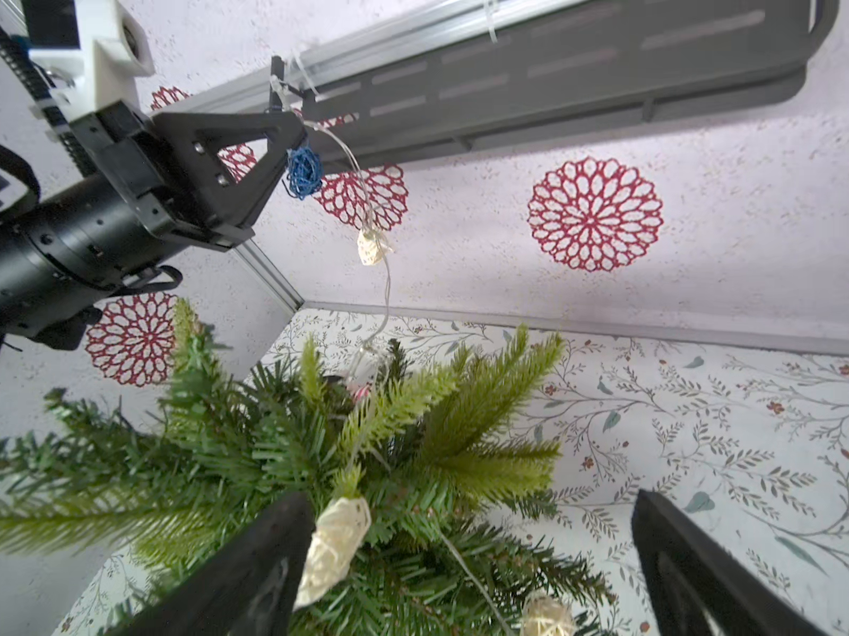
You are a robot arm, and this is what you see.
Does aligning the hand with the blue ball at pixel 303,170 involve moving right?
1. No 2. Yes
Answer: 1
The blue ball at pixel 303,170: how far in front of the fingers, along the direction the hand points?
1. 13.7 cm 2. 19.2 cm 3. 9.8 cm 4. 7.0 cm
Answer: 2
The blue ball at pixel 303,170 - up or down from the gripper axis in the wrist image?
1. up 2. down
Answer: 1
